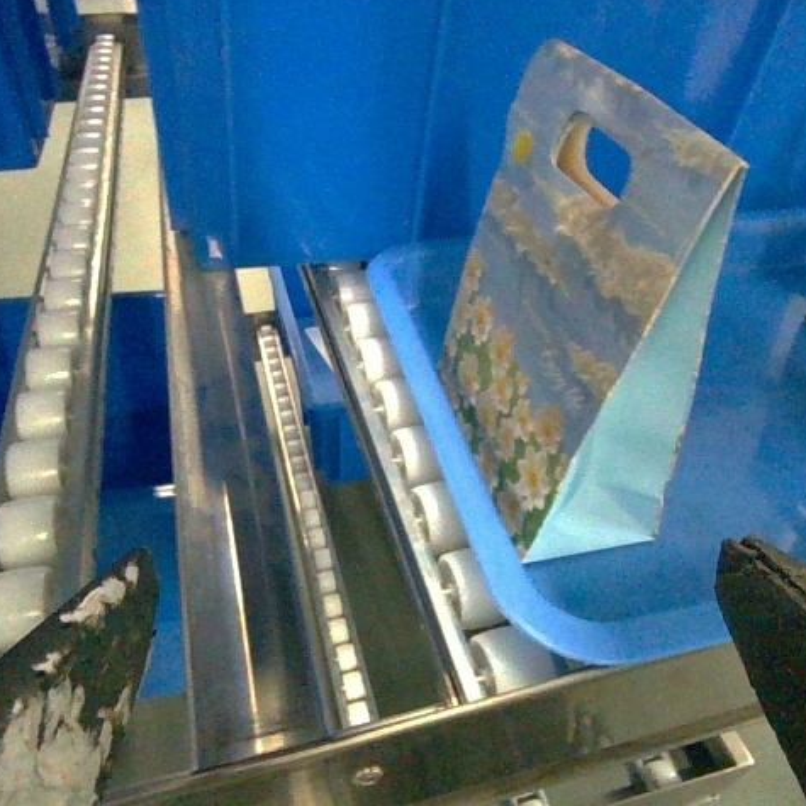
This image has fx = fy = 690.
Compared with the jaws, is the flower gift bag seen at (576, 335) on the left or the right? right
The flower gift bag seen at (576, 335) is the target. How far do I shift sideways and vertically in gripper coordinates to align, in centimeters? right 5.4, down 2.3
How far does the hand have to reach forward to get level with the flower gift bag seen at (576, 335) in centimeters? 13.1
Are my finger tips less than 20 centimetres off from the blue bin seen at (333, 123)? no
